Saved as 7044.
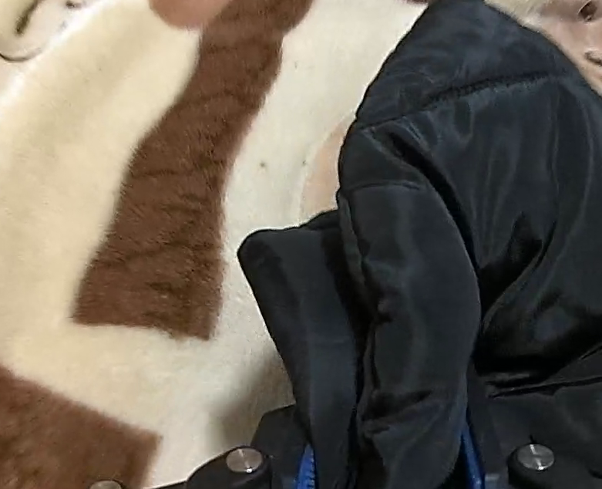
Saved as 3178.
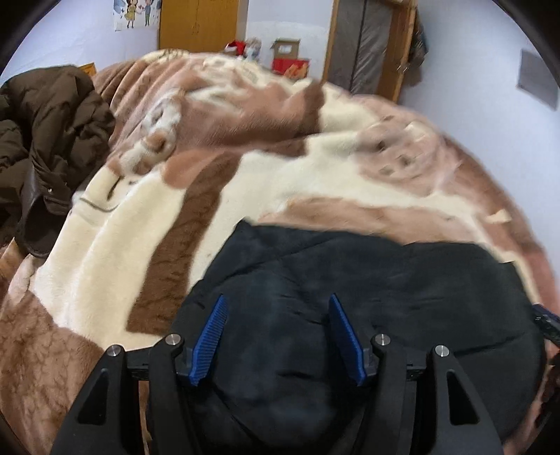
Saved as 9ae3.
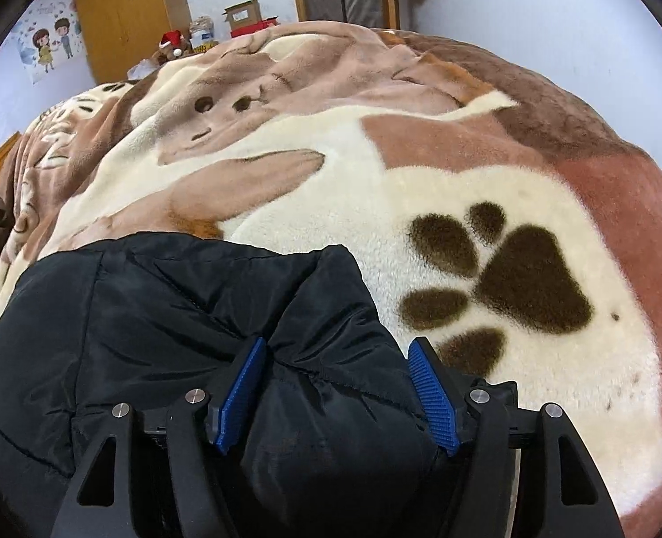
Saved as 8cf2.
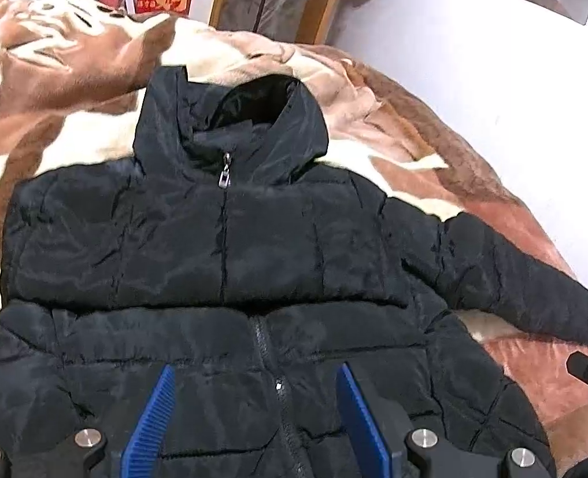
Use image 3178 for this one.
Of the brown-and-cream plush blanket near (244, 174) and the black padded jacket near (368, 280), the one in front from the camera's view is the black padded jacket.
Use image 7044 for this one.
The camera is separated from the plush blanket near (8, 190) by twenty-one centimetres.
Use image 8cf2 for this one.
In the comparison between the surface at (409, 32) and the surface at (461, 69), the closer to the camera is the surface at (461, 69).
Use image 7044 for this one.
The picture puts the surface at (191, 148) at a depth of twenty-six centimetres.
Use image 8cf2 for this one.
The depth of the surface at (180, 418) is twenty-one centimetres.
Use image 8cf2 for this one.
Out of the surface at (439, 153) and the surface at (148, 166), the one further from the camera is the surface at (439, 153).
